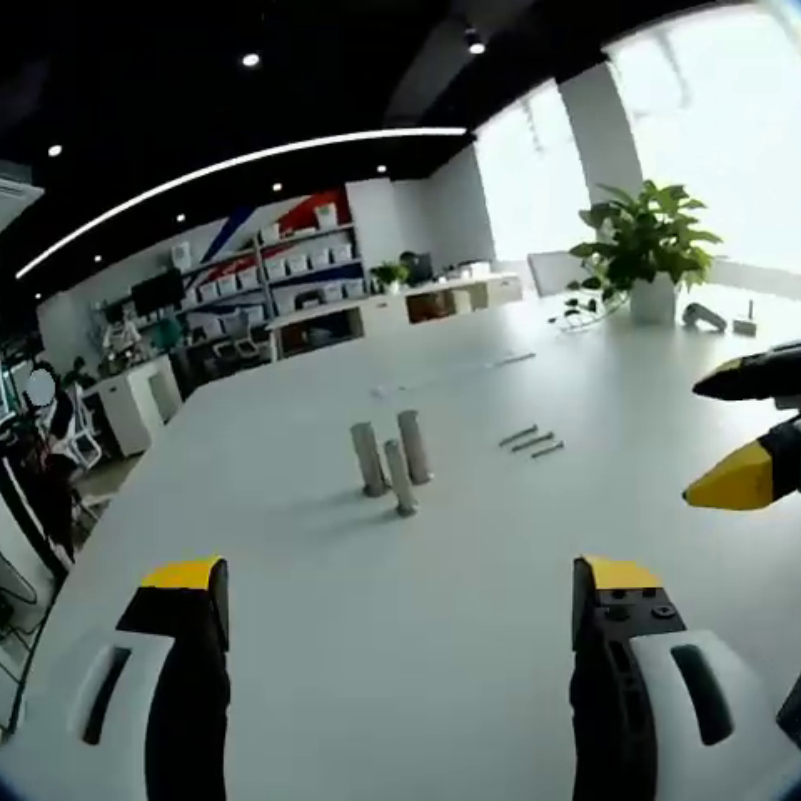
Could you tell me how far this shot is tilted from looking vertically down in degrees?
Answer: 69
